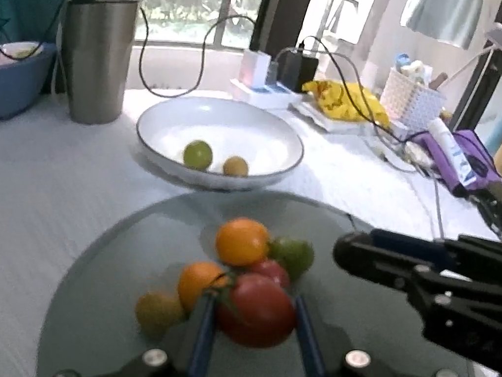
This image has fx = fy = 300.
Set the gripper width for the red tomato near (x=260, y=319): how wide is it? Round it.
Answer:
0.03 metres.
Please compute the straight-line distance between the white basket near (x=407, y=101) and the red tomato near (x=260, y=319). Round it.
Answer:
0.52 metres.
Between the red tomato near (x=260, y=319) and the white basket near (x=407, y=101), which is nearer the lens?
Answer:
The red tomato.
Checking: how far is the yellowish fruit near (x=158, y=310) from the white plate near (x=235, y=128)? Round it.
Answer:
0.27 metres.
